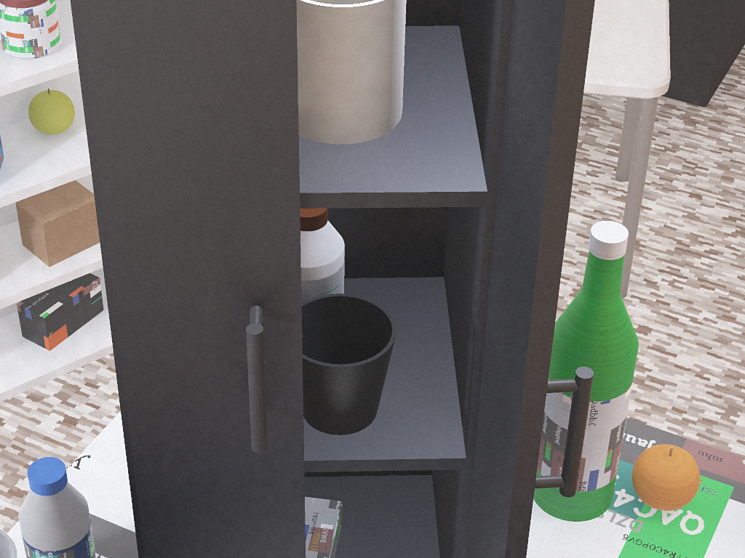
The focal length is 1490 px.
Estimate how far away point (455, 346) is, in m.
1.142
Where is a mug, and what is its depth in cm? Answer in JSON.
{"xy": [350, 68], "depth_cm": 92.6}
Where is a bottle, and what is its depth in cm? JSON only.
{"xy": [612, 360], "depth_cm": 123.5}
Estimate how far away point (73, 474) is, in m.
1.387
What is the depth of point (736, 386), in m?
2.571
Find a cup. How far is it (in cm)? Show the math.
Pixel: (344, 341)
Endpoints: (349, 294), (349, 434)
Span in pixels = 434 - 294 = 140 px
Actual span ≈ 10.2 cm
Distance = focal length * actual span / span in pixels = 1490 * 10.2 / 140 = 108.6 cm
